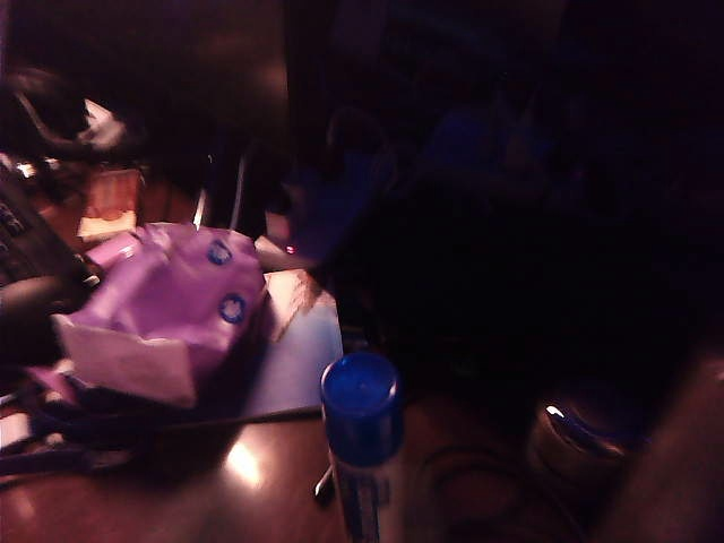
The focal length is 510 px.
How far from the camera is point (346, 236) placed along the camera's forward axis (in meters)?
0.551

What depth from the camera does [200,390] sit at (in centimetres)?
37.1

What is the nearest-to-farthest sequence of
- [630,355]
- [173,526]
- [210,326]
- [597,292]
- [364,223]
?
[173,526], [210,326], [630,355], [597,292], [364,223]

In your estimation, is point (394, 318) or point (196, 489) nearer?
point (196, 489)

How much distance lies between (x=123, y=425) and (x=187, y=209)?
30.6cm

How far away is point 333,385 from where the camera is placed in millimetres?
233

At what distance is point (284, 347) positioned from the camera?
0.433 meters

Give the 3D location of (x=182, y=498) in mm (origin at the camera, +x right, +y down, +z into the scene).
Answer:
(-123, 151, 342)

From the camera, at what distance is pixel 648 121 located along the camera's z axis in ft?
1.864

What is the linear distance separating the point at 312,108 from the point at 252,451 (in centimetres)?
27.2

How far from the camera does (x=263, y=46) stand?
15.95 inches

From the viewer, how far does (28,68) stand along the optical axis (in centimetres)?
66.0

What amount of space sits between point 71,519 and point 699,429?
1.186ft

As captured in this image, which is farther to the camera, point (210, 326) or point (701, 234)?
point (701, 234)

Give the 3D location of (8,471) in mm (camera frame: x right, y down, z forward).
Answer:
(-244, 136, 347)

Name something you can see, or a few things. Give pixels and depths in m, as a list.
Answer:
- glue (362, 446): 0.233 m

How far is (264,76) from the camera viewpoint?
417mm

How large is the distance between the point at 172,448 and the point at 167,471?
1.7cm
